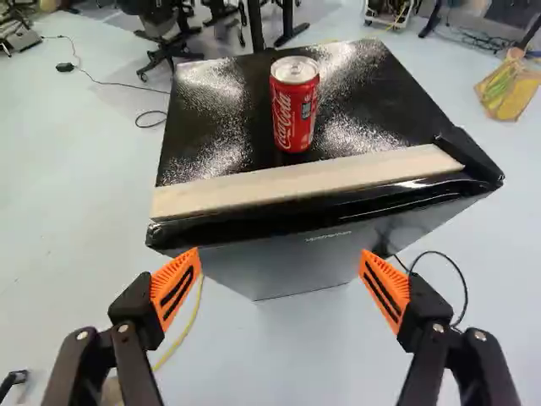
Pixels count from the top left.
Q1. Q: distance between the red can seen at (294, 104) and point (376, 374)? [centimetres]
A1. ~102.7 centimetres

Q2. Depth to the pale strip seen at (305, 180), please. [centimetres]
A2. ~28.0 centimetres

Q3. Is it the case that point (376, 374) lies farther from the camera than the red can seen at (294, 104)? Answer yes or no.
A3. yes

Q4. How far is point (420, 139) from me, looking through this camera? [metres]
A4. ~0.308 metres

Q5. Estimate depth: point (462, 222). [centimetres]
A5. ~108.8 centimetres

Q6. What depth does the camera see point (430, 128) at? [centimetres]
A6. ~31.8 centimetres

